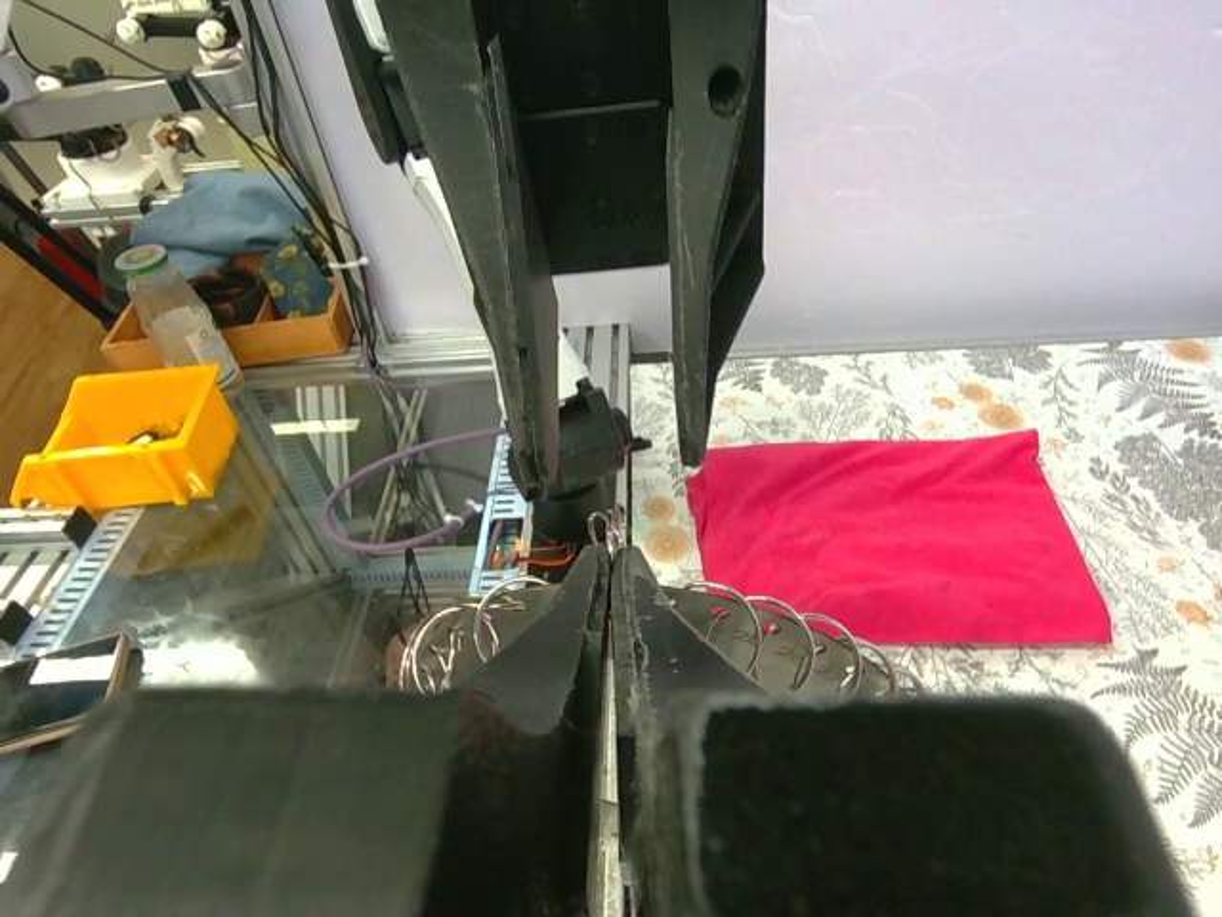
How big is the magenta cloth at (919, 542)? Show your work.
Physical span ≈ 29.4 cm
Edge pixels: (702, 552), (1072, 536)
Apparent span = √((1072 - 702)² + (552 - 536)²) = 370 px
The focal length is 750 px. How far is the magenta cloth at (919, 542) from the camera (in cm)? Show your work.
Depth = focal length · physical span / apparent span = 750 · 29.4 / 370 = 59.6 cm
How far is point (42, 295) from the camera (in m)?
2.082
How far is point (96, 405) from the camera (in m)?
0.743
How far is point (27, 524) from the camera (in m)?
0.680
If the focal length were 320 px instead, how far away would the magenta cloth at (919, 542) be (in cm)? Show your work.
Depth = focal length · physical span / apparent span = 320 · 29.4 / 370 = 25.4 cm
